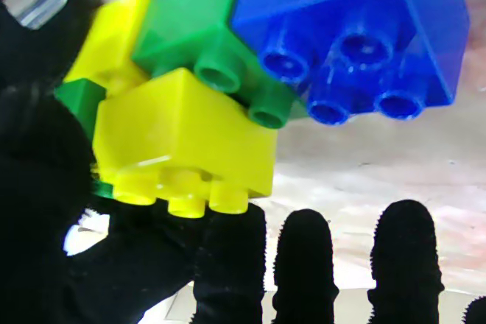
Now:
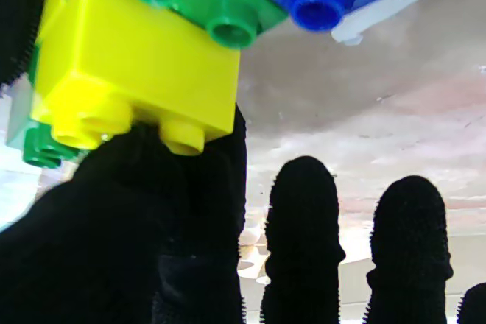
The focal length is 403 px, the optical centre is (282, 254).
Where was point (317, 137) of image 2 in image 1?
[297, 180]
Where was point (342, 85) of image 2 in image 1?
[330, 147]
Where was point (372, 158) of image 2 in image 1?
[341, 207]
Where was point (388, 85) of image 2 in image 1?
[369, 156]
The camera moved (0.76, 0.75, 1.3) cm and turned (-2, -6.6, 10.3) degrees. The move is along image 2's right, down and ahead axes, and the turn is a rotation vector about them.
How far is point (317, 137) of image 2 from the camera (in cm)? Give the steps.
Match in image 1: (297, 180)
Lens distortion: small
Corrected for the turn = (297, 180) rotated by (2, 6.6, -10.3) degrees = (329, 159)
Parallax in y = 159 − 137 = 22 px
Pixels from centre = 159 − 254 = -95 px
Depth = (focal length × move down − pixels from centre × move ahead) / parallax = (403 × 0.75 − (-95) × 1.3) / 22 = (302.25 − (-123.5)) / 22 = 425.75 / 22 = 19.4 cm
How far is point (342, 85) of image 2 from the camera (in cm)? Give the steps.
Match in image 1: (330, 147)
Lens distortion: small
Corrected for the turn = (330, 147) rotated by (2, 6.6, -10.3) degrees = (356, 118)
Parallax in y = 118 − 85 = 33 px
Pixels from centre = 118 − 254 = -136 px
Depth = (focal length × move down − pixels from centre × move ahead) / parallax = (403 × 0.75 − (-136) × 1.3) / 33 = (302.25 − (-176.8)) / 33 = 479.05 / 33 = 14.5 cm
